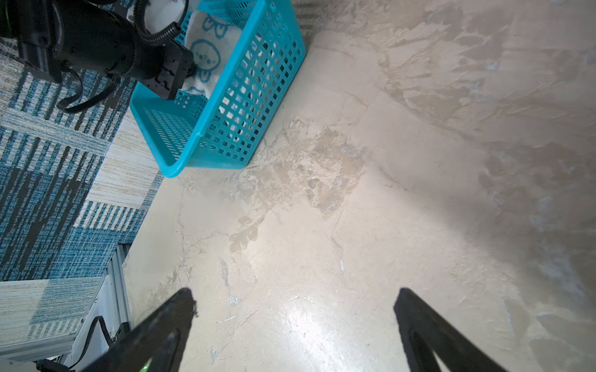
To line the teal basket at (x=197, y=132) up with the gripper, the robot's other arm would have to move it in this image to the right.
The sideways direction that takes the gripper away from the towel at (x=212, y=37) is right.
